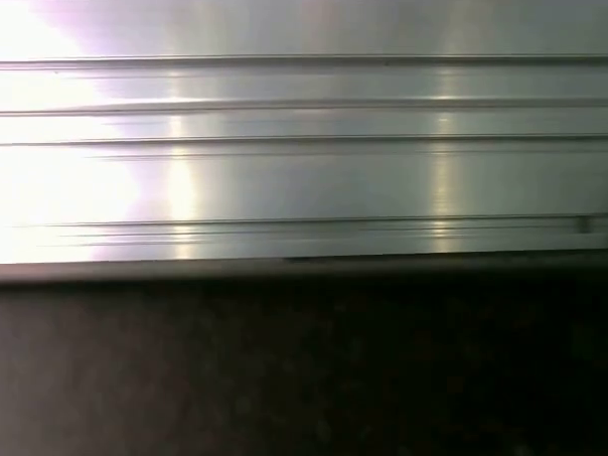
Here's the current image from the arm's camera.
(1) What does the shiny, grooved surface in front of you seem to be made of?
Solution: Metal, possibly aluminium
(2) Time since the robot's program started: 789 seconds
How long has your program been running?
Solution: My program has been running for 789 seconds.
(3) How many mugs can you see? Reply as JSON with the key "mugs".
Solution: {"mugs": 0}
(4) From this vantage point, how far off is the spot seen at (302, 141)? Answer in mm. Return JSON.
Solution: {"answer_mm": 203}
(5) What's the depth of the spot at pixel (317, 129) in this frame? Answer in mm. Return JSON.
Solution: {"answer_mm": 202}
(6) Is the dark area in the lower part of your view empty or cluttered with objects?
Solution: The dark area looks empty, with no distinct objects on it.
